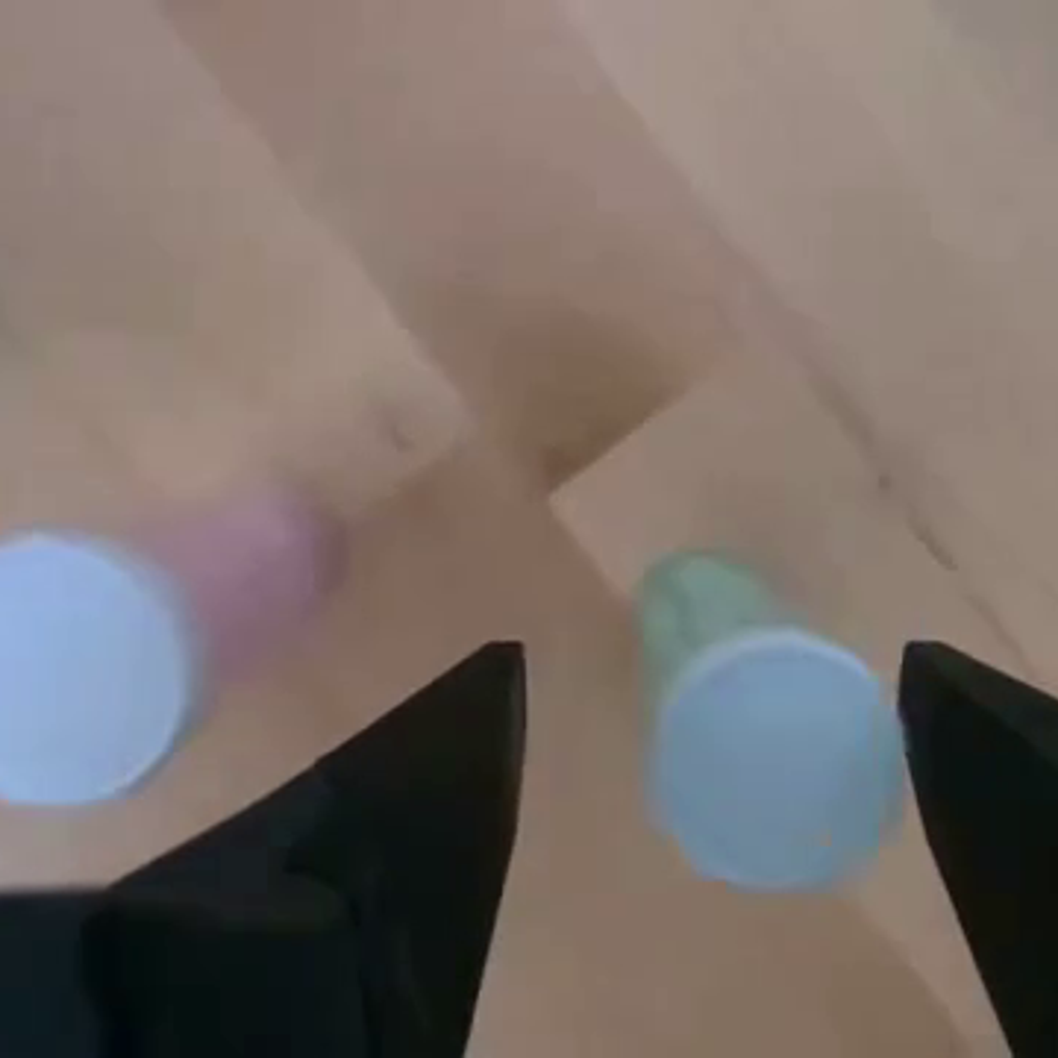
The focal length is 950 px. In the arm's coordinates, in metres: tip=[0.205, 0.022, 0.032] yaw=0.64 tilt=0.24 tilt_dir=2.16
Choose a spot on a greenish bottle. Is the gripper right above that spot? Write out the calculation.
Greenish bottle: pixel (768, 762)
Where the gripper would land: (734, 693)
Offset right in the picture ≈ 0.000 m
Offset up in the picture ≈ -0.001 m
Picture right, in the arm's axes = (cos(yaw), sin(yaw)) = (cos(0.64), sin(0.64)) = (0.802, 0.597)
Picture up, in the arm's axes = (-sin(yaw), cos(yaw)) = (-0.597, 0.802)
Move = offset right · picture right + offset up · picture up = 0.000 · (0.802, 0.597) + (-0.001) · (-0.597, 0.802) = (0.001, -0.001) m
Goal = tip + move = (0.205, 0.022) + (0.001, -0.001) = (0.206, 0.021) m
Distance to move = √(0.001² + (-0.001)²) = 0.001 m
Lined up (within 0.02 m)? 0.001 < 0.02, so yes
